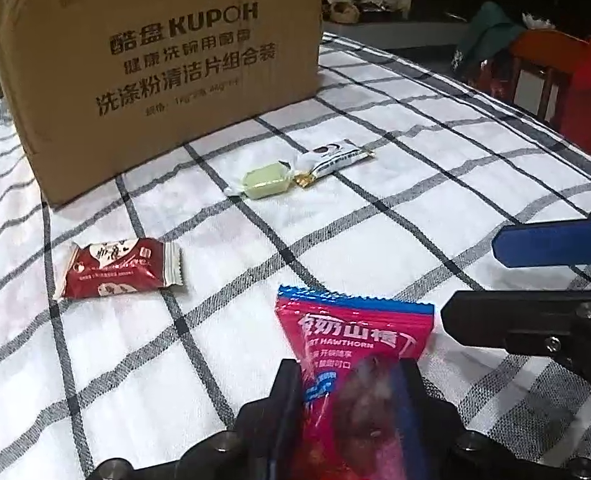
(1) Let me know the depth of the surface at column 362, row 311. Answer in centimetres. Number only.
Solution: 12.8
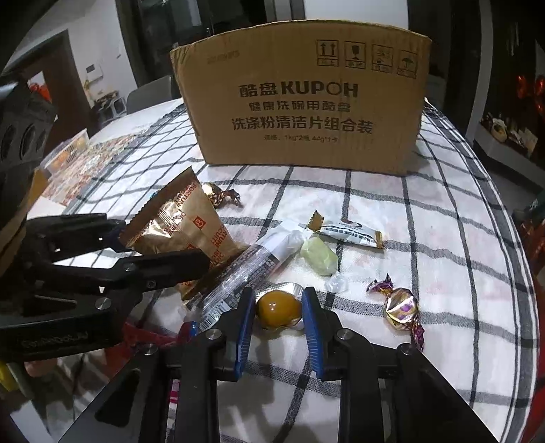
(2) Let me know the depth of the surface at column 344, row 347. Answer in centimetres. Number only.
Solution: 6.7
